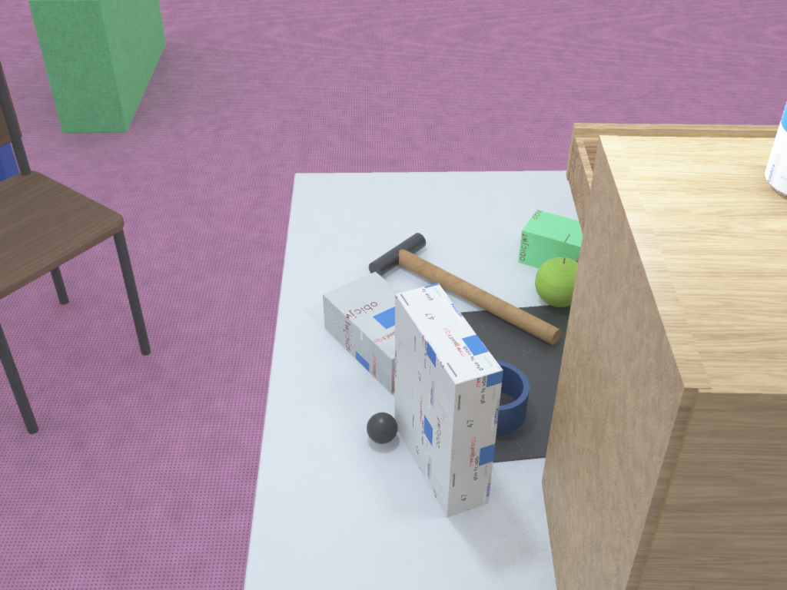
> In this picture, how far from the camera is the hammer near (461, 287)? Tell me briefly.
I'd estimate 1.33 meters.
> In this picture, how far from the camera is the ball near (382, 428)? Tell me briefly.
I'd estimate 1.10 meters.
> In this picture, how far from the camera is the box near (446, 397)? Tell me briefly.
I'd estimate 0.93 meters.
